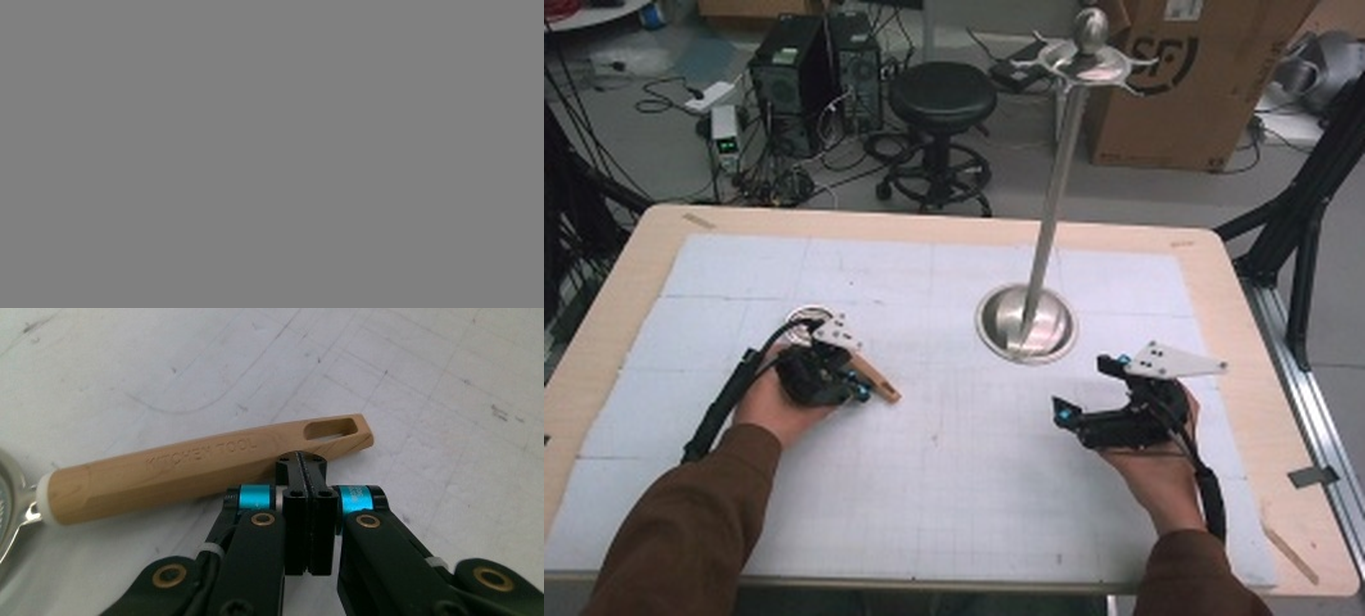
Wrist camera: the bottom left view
**Question:** Please, the length of the pale wooden handle at <199, 469> in meters? Number only.
**Answer:** 0.117

**Question:** Teleop here, how wide is the pale wooden handle at <199, 469> so I can set the jaws in meters? Number only.
**Answer:** 0.021

